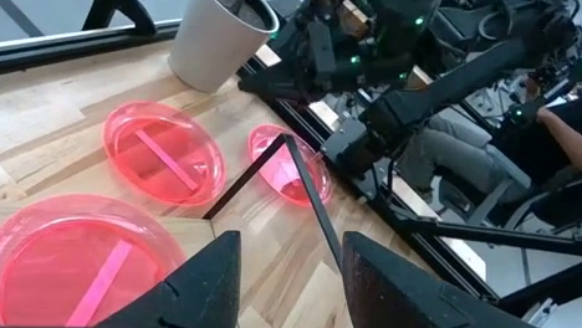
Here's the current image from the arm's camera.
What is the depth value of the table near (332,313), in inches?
19.9 inches

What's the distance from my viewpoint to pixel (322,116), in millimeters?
804 millimeters

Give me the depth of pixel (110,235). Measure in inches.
12.9 inches

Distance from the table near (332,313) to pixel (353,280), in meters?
0.442 meters

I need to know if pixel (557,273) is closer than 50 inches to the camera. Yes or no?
yes

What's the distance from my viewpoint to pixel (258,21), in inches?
23.8 inches

